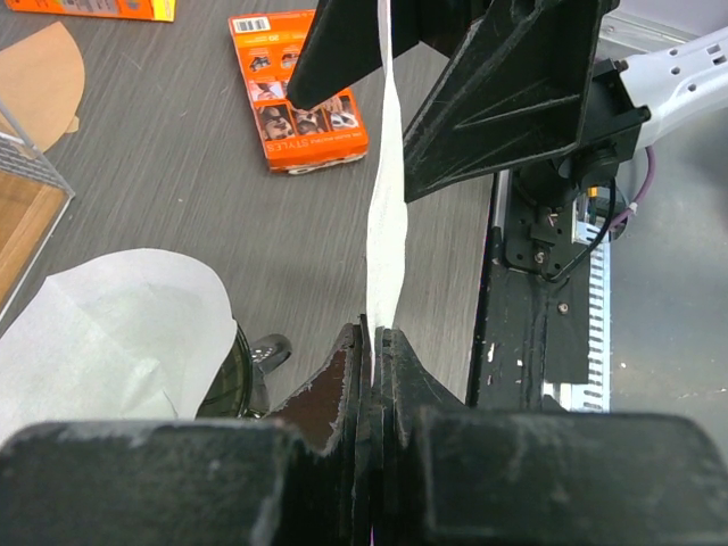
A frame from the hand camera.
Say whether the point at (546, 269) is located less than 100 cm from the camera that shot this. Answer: yes
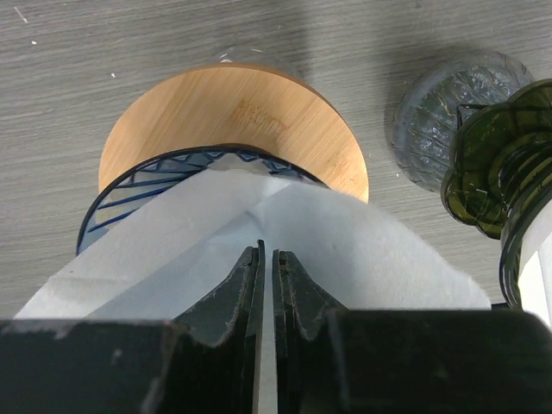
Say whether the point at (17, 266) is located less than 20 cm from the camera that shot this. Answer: no
